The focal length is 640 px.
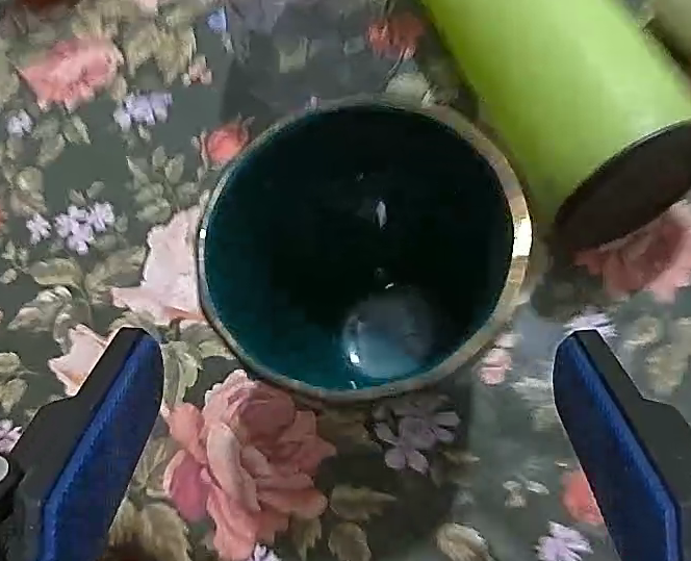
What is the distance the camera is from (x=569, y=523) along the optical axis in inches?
7.30

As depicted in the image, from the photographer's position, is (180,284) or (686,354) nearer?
(686,354)

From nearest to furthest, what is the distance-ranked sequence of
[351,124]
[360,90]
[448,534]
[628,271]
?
[351,124] < [448,534] < [628,271] < [360,90]

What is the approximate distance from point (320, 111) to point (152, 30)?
19.4cm

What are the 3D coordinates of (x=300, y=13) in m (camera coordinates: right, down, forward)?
(-0.016, -0.094, 0.214)

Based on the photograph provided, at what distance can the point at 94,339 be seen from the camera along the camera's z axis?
0.234 m

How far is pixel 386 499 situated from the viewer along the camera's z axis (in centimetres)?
19.8

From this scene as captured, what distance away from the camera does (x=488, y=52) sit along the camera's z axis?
20.6 cm

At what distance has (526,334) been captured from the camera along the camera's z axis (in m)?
0.211

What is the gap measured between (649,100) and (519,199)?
68 mm

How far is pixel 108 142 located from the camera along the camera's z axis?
0.270m

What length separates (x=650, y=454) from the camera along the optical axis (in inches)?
3.05

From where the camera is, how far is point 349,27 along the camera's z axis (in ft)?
0.751

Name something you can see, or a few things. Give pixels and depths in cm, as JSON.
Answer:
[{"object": "green bottle", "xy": [538, 52], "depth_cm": 18.8}, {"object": "cup", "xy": [361, 250], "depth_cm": 19.0}]

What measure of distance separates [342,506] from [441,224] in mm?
96

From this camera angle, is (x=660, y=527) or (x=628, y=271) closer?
(x=660, y=527)

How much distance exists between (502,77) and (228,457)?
156 millimetres

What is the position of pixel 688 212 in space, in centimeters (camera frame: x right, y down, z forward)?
(12.8, -2.1, 21.6)
